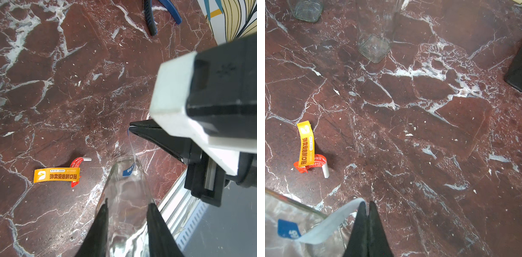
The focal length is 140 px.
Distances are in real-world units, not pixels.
Question: How far are the spot at pixel (266, 215) and the spot at pixel (516, 113) from each other?
Answer: 17.2 inches

Question: distance from the spot at pixel (511, 52) to the spot at pixel (436, 236)?
Answer: 14.0 inches

Question: In this picture, how far from the camera is the spot at pixel (516, 113)?
Answer: 11.9 inches

